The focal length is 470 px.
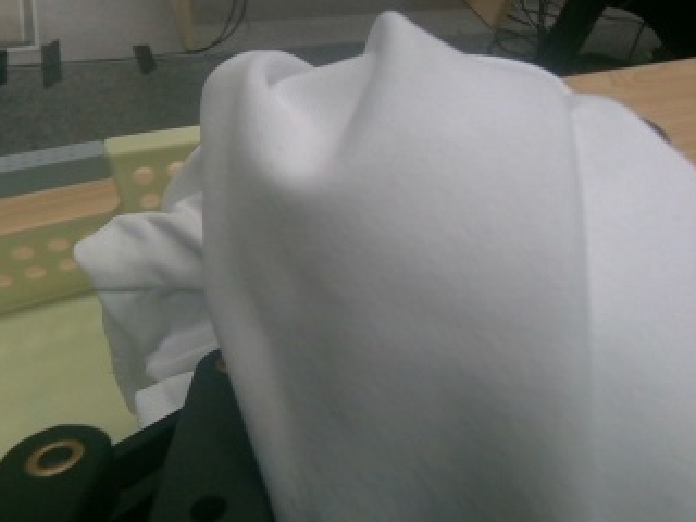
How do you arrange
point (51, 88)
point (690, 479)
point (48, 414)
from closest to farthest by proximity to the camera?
point (690, 479)
point (48, 414)
point (51, 88)

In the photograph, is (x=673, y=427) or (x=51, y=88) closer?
(x=673, y=427)

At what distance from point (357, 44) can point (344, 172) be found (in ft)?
5.494

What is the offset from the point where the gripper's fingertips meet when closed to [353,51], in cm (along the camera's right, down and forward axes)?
(1.1, -69.8, 143.7)

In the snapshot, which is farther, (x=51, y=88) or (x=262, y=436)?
(x=51, y=88)

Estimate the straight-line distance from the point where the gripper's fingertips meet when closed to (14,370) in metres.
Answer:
0.198

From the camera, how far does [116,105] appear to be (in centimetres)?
125.2

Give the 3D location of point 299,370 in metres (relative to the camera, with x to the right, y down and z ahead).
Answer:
(-0.007, 0.015, 0.064)

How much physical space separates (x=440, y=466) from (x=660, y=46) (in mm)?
1753

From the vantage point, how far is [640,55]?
4.910 feet

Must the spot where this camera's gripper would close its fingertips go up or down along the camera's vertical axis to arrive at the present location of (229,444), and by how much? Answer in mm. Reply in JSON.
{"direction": "down", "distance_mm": 19}

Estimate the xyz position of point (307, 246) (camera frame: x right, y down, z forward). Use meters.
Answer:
(-0.005, -0.002, 0.061)

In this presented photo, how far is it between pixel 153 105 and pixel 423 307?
1.398 metres

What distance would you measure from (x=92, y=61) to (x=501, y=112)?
1598 mm

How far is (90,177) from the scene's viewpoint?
199 millimetres

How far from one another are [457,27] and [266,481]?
6.445 ft

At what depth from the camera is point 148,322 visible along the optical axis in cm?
13.3

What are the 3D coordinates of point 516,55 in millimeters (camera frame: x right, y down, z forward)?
(597, -729, 1686)

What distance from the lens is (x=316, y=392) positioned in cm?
6.2

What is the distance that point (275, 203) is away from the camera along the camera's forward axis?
6.3cm

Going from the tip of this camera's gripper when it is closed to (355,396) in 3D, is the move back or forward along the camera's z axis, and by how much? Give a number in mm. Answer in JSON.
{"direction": "back", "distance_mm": 54}

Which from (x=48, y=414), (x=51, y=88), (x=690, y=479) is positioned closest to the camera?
(x=690, y=479)

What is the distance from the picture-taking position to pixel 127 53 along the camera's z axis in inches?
54.74

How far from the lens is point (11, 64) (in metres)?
1.295

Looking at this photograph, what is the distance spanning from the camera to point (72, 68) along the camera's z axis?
1319mm

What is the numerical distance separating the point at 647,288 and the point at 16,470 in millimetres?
86

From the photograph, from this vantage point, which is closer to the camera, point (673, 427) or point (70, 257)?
point (673, 427)
